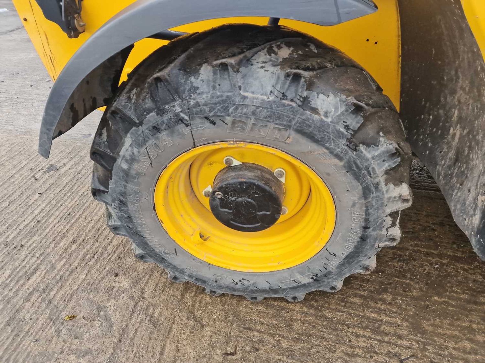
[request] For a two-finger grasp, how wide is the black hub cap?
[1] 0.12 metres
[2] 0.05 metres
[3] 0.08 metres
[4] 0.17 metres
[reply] 4
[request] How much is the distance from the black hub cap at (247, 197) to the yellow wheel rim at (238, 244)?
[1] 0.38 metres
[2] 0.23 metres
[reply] 2
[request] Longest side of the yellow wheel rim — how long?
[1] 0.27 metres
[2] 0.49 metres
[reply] 2
